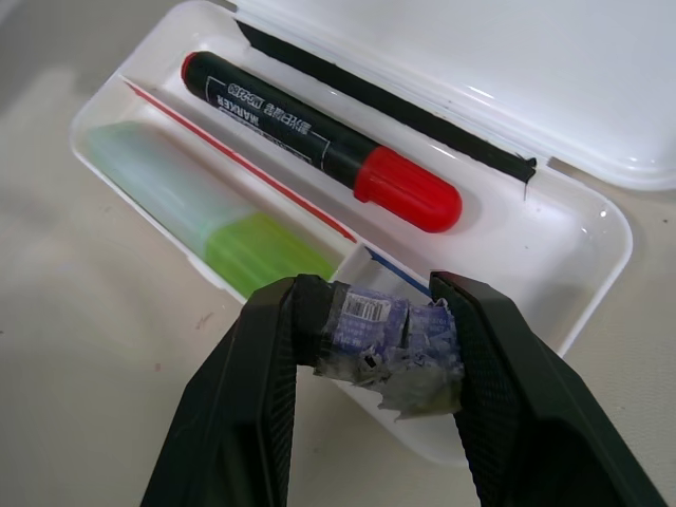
Say the depth of the surface at (660,173). Measure in cm. Answer in a sentence. Answer: The camera sees the surface at (660,173) at a depth of 10.6 cm.
Say the depth of the lime-green marker at (200,207). Measure in cm. Answer in a sentence. Answer: The camera sees the lime-green marker at (200,207) at a depth of 14.2 cm.
Say the depth of the surface at (229,166). Measure in cm. Answer in a sentence. Answer: The camera sees the surface at (229,166) at a depth of 16.7 cm.
Say the depth of the red marker at (316,138). Measure in cm. Answer in a sentence. Answer: The camera sees the red marker at (316,138) at a depth of 14.0 cm.
Say the depth of the surface at (135,87). Measure in cm. Answer in a sentence. Answer: The camera sees the surface at (135,87) at a depth of 17.8 cm.
Say the depth of the surface at (301,26). Measure in cm. Answer in a sentence. Answer: The camera sees the surface at (301,26) at a depth of 15.6 cm.
